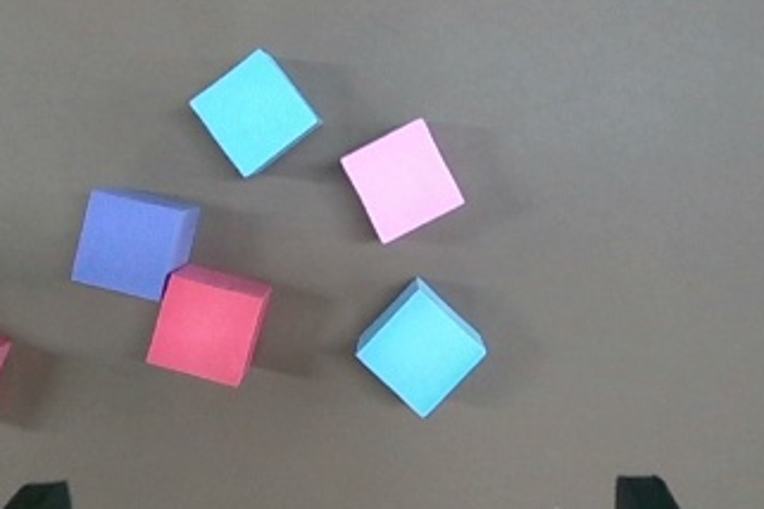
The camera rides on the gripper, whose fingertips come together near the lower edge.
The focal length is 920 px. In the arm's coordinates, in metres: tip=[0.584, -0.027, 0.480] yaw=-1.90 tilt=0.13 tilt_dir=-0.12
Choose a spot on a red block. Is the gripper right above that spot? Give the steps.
Red block: at (213, 312)
Going straight down, the gripper lands at: (403, 251)
Gap right in the picture ~ -0.121 m
Gap up in the picture ~ -0.032 m
Picture right, in the arm's axes = (cos(yaw), sin(yaw)) = (cos(-1.90), sin(-1.90)) = (-0.323, -0.946)
Picture up, in the arm's axes = (-sin(yaw), cos(yaw)) = (0.946, -0.323)
Move = gap right * picture right + gap up * picture up = -0.121 * (-0.323, -0.946) + (-0.032) * (0.946, -0.323) = (0.009, 0.125) m
Target = tip + move = (0.584, -0.027) + (0.009, 0.125) = (0.593, 0.098) m
Length of the move = sqrt(0.009**2 + 0.125**2) = 0.125 m
Lined up (within 0.02 m)? 0.125 >= 0.02, so no
